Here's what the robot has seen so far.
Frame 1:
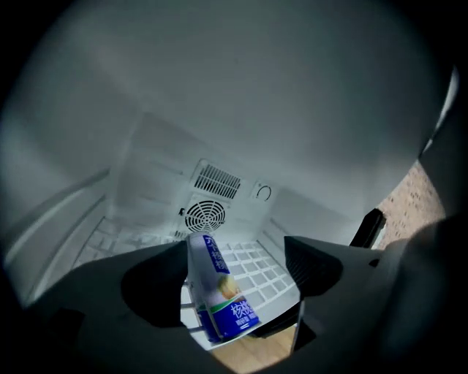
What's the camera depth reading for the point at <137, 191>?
14.5 centimetres
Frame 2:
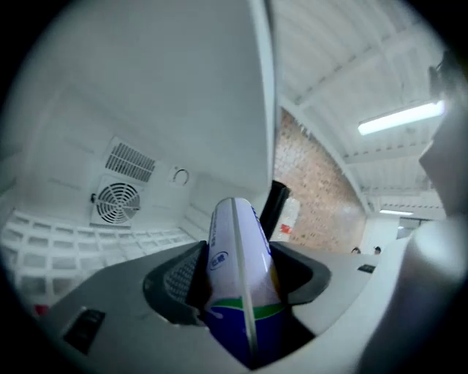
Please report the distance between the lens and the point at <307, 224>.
135.4 centimetres
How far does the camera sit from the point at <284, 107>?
123.8 centimetres
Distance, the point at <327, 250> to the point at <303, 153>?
190.8 centimetres
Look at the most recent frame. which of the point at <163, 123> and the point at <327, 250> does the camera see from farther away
the point at <327, 250>
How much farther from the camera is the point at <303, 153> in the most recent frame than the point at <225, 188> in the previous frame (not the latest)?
108.3 centimetres
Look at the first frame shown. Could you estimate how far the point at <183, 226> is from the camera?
20.3 centimetres
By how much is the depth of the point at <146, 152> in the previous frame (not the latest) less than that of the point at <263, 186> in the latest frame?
7.6 centimetres
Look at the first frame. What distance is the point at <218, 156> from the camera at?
20.7 centimetres
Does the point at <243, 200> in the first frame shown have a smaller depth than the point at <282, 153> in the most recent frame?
yes
